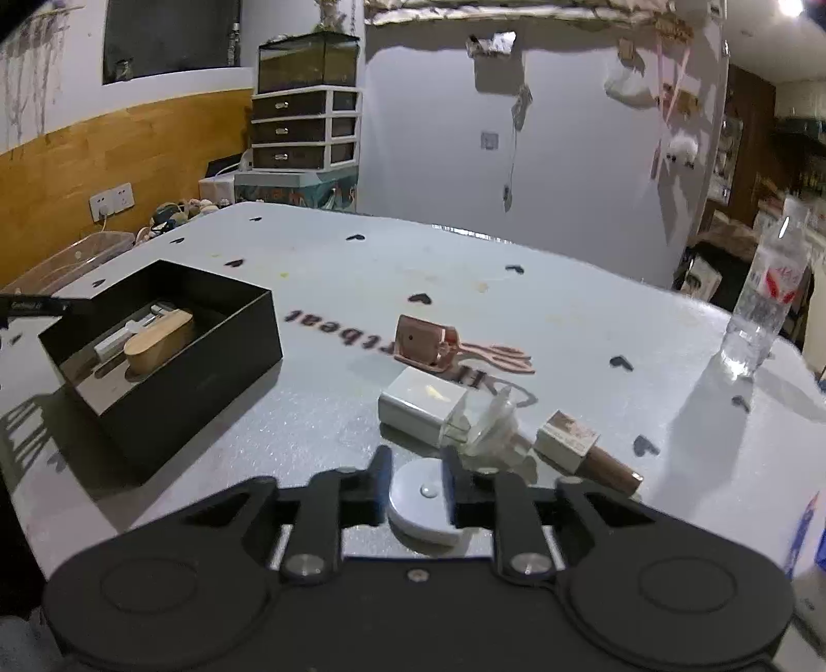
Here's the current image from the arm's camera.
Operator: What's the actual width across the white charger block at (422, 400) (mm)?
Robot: 48 millimeters
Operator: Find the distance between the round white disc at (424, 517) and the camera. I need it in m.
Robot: 0.202 meters
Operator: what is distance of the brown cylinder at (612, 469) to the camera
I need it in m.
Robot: 0.231 meters
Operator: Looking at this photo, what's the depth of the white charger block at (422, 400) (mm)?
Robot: 263 millimeters
